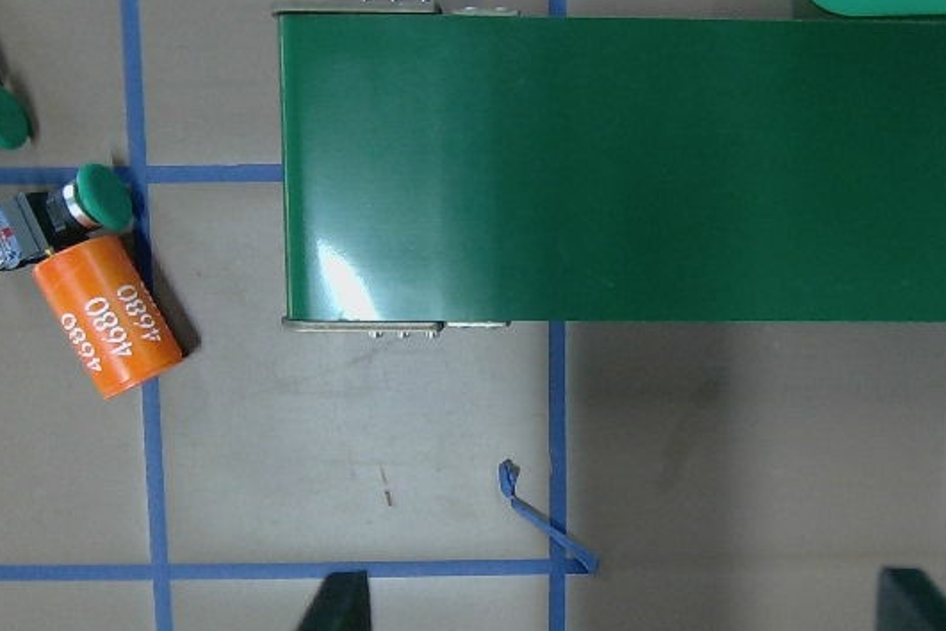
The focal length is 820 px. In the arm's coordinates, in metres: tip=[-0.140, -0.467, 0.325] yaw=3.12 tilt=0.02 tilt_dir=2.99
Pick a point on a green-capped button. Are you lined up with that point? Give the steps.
Green-capped button: pixel (8, 116)
Going straight down, the gripper lands at: (572, 318)
Error right in the image ≈ -0.307 m
Error up in the image ≈ 0.118 m
Image right, in the arm's axes = (cos(yaw), sin(yaw)) = (cos(3.12), sin(3.12)) = (-1.000, 0.022)
Image up, in the arm's axes = (-sin(yaw), cos(yaw)) = (-0.022, -1.000)
Move = error right × image right + error up × image up = -0.307 × (-1.000, 0.022) + 0.118 × (-0.022, -1.000) = (0.304, -0.125) m
Goal = tip + move = (-0.140, -0.467) + (0.304, -0.125) = (0.164, -0.592) m
Length of the move = √(0.304² + (-0.125)²) = 0.329 m
Lined up (within 0.02 m)? 0.329 ≥ 0.02, so no
